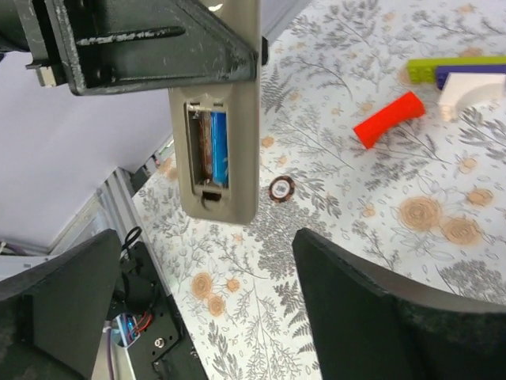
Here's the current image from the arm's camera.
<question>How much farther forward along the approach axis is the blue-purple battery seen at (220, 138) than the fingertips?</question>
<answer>~2.3 inches.</answer>
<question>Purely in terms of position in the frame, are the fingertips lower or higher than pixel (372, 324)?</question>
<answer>Higher.</answer>
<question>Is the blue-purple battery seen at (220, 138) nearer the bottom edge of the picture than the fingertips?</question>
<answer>No.</answer>
